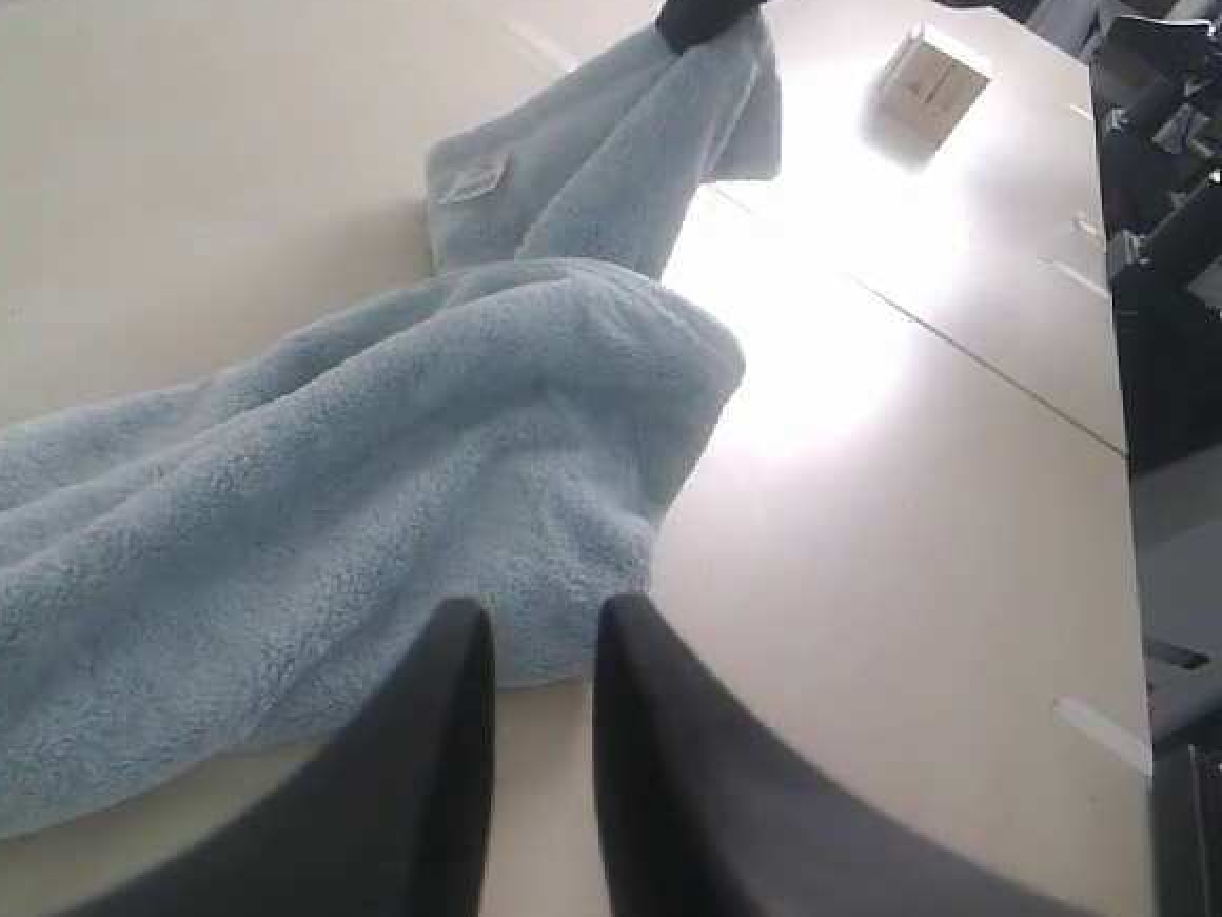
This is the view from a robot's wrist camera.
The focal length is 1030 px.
Query: I'm curious how wide the small white box is.
Result: 90 mm.
Query: What distance is the towel from the camera at?
Result: 310 mm.
Query: Any idea how far the small white box at (x=932, y=74) is from the towel at (x=298, y=515)?
Result: 947 mm.
